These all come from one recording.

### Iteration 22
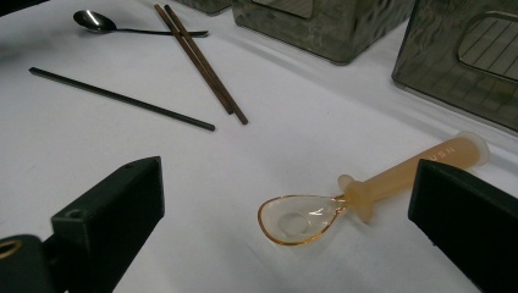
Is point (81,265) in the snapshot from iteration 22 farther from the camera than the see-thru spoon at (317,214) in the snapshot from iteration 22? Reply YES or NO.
NO.

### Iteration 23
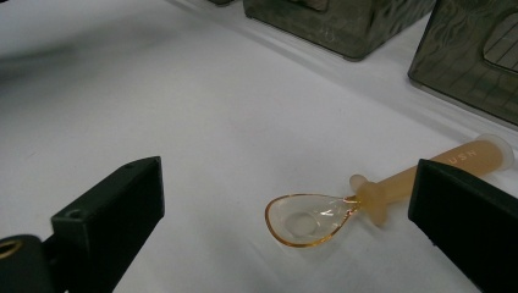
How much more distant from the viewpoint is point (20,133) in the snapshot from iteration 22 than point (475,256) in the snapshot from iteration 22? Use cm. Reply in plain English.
From the viewpoint, point (20,133) in the snapshot from iteration 22 is farther than point (475,256) in the snapshot from iteration 22 by approximately 15.2 cm.

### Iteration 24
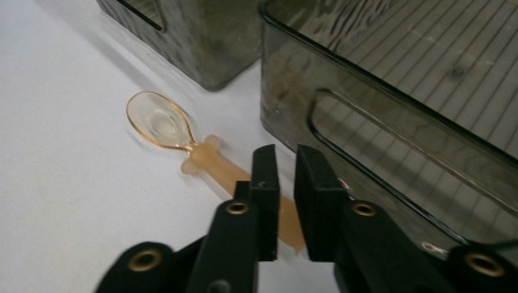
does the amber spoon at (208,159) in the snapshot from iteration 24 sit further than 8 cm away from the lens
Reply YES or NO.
YES.
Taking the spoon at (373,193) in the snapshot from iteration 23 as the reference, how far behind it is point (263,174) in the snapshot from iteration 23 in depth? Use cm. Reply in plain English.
Relative to the camera, point (263,174) in the snapshot from iteration 23 is deeper than the spoon at (373,193) in the snapshot from iteration 23 by 2.4 cm.
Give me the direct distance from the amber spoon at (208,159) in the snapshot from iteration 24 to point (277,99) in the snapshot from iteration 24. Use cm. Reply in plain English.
The estimated distance from point (277,99) in the snapshot from iteration 24 to the amber spoon at (208,159) in the snapshot from iteration 24 is 5.5 cm.
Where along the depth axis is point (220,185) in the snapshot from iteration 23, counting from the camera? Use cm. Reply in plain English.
Point (220,185) in the snapshot from iteration 23 lies at roughly 15.4 cm from the camera.
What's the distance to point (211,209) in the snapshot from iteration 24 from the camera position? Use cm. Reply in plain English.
Relative to the camera, point (211,209) in the snapshot from iteration 24 sits at a depth of 14.1 cm.
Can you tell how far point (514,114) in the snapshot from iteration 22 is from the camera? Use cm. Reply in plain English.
The z-distance from the camera to point (514,114) in the snapshot from iteration 22 is 15.6 cm.
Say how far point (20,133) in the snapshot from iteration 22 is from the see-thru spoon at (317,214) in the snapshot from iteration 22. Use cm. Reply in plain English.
A straight line from point (20,133) in the snapshot from iteration 22 to the see-thru spoon at (317,214) in the snapshot from iteration 22 would be 25.0 cm long.
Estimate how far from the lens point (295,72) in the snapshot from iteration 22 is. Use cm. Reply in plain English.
The photo places point (295,72) in the snapshot from iteration 22 at a depth of 22.7 cm.
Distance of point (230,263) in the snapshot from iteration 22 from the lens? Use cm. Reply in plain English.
The depth of point (230,263) in the snapshot from iteration 22 is 13.2 cm.
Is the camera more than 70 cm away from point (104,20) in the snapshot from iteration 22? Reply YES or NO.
NO.
